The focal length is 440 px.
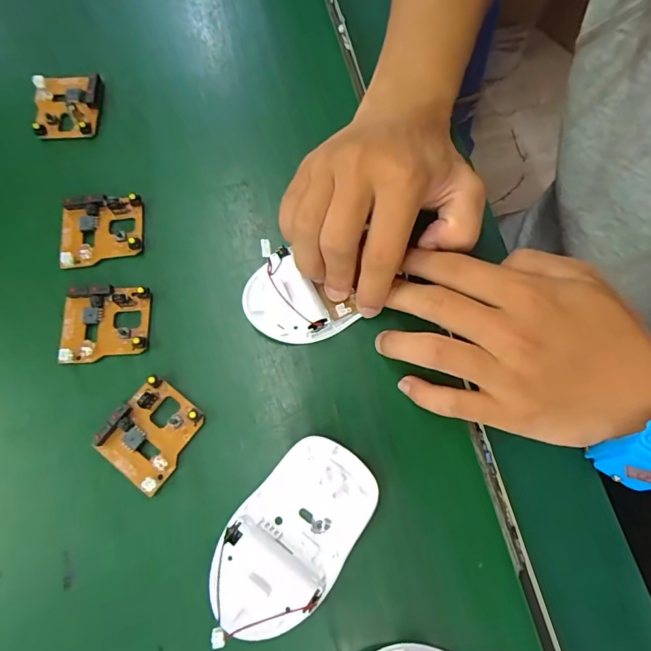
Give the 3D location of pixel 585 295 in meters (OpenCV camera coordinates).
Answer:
(0.125, -0.014, 0.213)

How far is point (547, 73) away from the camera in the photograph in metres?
1.211

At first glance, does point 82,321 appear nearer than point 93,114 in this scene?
Yes

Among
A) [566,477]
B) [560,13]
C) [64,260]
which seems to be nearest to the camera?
[566,477]

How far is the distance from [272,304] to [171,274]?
6.9cm

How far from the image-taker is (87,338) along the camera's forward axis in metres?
0.258

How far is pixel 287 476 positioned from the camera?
0.766 feet

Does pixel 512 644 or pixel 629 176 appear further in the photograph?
pixel 629 176

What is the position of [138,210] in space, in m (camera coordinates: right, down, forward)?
(-0.119, -0.073, 0.283)

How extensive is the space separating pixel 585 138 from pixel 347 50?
18.2 cm

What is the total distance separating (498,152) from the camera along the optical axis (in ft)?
3.987

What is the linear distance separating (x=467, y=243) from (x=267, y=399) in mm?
138

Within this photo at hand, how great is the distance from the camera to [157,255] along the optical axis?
27.9 centimetres

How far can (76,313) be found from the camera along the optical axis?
264 millimetres

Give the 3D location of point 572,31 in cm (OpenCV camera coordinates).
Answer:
(66.3, -79.0, 119.1)

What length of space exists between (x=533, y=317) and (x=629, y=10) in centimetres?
17.5

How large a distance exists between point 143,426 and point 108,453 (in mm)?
23

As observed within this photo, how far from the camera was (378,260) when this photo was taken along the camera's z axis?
0.222m

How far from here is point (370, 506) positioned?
0.226 metres

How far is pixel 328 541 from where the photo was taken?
0.224 metres

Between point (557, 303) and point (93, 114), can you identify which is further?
point (93, 114)

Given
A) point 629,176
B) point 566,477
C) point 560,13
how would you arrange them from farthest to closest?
point 560,13, point 629,176, point 566,477

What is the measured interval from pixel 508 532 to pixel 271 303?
0.178 metres
